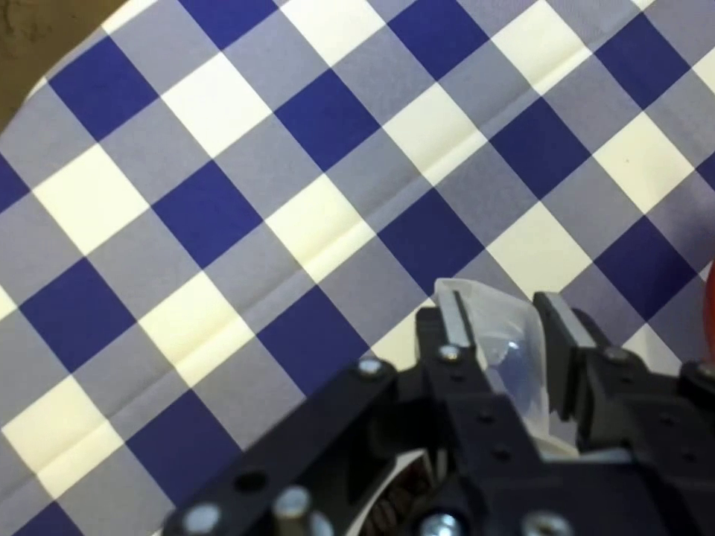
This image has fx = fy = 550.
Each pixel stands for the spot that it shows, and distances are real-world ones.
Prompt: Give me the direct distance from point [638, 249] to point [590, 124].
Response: Approximately 7.3cm

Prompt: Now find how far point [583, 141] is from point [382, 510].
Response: Approximately 21.9cm

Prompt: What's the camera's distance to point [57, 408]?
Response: Approximately 27.8cm

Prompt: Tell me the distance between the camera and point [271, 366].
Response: Approximately 28.0cm

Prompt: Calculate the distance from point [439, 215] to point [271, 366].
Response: Approximately 11.7cm

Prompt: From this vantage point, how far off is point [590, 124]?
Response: Approximately 29.5cm

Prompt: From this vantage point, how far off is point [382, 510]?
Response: Approximately 25.9cm

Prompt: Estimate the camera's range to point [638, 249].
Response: Approximately 28.7cm

